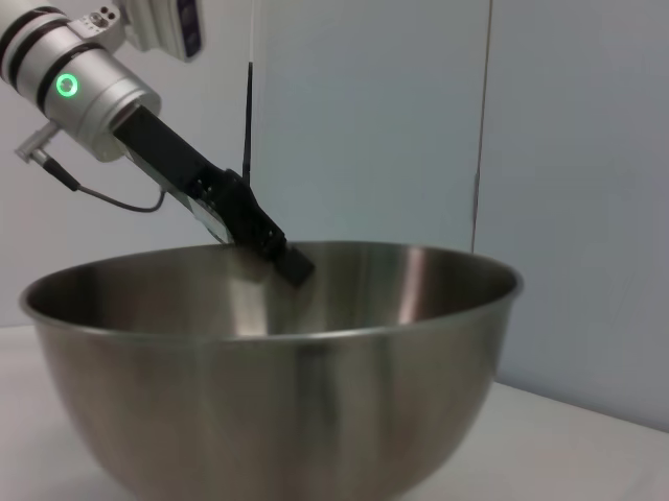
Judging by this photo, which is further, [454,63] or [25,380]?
[454,63]

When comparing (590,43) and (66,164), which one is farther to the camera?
(66,164)

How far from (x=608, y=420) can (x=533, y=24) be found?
353 millimetres

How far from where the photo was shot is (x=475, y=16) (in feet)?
2.05

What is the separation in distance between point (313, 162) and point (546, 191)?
1.085ft

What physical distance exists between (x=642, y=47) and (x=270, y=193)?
51.4cm

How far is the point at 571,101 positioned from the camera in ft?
1.82

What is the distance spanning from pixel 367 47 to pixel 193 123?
0.26m

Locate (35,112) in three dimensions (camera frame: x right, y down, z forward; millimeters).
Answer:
(-338, -155, 705)

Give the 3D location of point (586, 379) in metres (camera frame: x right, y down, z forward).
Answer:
(0.215, 0.112, 0.560)

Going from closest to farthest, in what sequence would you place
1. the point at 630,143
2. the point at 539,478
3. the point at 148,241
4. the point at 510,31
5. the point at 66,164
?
1. the point at 539,478
2. the point at 630,143
3. the point at 510,31
4. the point at 66,164
5. the point at 148,241

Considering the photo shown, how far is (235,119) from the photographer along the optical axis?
884 mm

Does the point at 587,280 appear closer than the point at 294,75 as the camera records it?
Yes

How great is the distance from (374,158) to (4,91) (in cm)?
40.6

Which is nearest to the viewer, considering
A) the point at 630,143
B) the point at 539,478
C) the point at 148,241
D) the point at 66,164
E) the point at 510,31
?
the point at 539,478

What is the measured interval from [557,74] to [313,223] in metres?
0.36

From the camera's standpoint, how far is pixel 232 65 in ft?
2.85

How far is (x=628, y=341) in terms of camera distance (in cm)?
53.1

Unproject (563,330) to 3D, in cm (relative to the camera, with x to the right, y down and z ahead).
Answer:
(20.0, 7.1, 57.2)

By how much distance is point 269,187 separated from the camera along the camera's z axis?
2.910 feet

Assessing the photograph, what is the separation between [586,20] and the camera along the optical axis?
1.775 feet

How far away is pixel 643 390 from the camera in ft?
1.72

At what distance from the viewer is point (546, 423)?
512 mm
